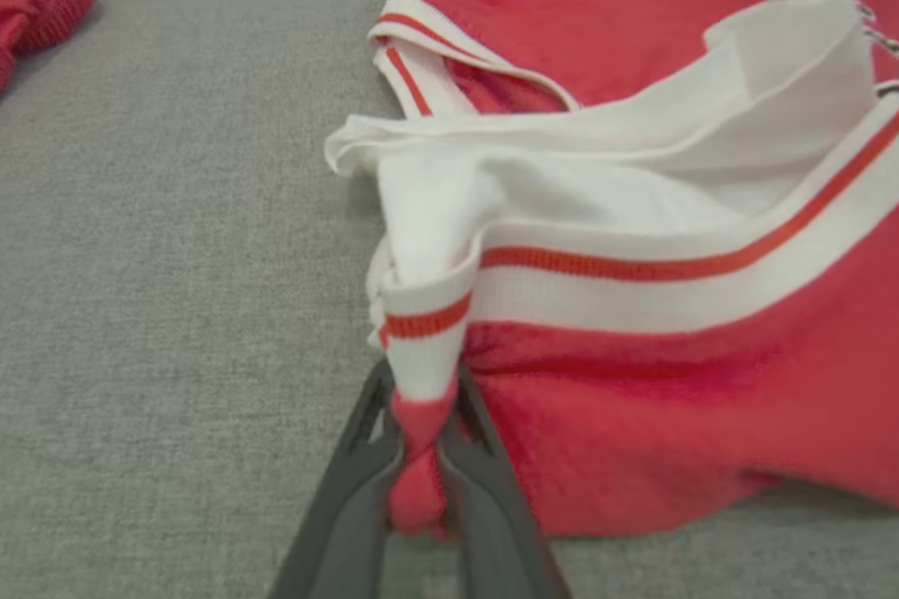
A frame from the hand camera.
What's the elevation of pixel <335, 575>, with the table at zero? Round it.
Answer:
Around 4 cm.
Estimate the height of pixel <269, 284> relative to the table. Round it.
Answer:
Around 0 cm.
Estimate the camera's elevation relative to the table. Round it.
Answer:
Around 11 cm.
